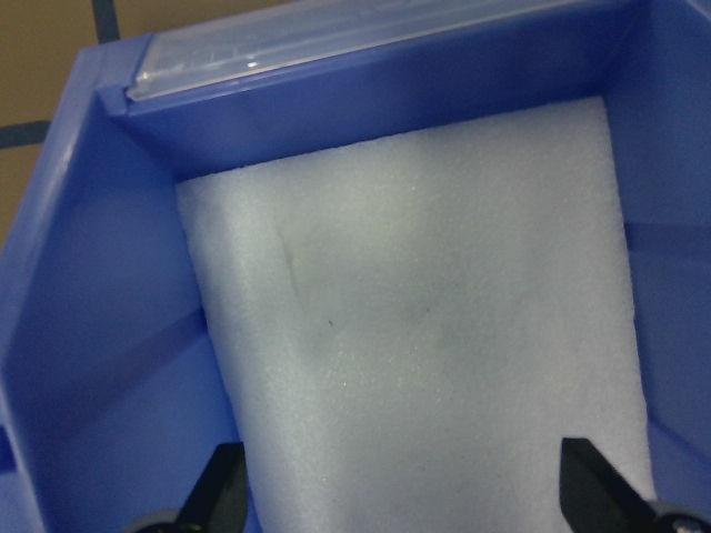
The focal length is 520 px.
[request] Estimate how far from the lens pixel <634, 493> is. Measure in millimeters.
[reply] 113mm.
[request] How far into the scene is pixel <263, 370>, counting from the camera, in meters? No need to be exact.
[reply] 0.22m.
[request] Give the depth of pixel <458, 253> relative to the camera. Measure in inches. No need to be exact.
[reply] 8in.
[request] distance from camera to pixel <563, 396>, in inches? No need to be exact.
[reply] 8in.
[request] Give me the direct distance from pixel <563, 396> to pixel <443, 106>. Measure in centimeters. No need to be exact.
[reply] 13cm.
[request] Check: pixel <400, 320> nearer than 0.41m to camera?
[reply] Yes.
